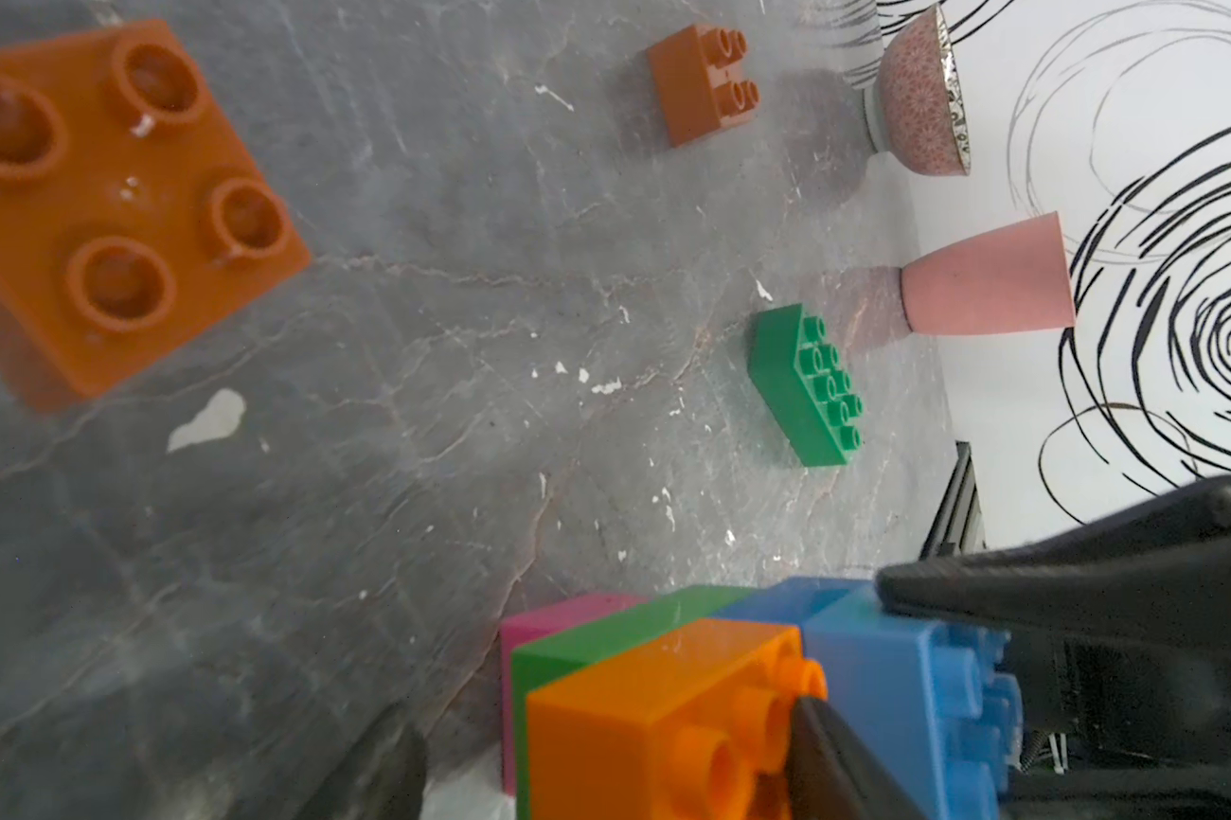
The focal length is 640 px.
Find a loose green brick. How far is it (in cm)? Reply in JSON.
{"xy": [798, 385], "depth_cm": 24.3}
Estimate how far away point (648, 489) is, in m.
0.179
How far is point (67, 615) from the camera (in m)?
0.076
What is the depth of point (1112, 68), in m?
0.541
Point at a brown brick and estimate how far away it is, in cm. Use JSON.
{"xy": [61, 201], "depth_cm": 6.6}
